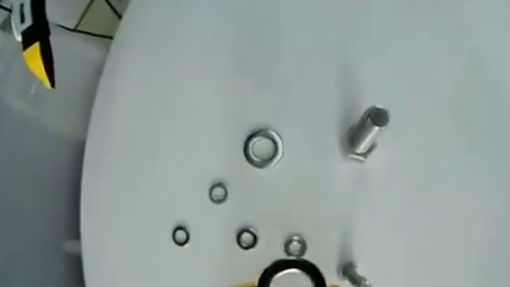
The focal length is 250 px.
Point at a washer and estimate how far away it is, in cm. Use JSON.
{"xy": [263, 145], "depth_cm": 22.8}
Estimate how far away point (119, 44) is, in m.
0.269
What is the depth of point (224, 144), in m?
0.231
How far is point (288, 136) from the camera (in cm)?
22.9
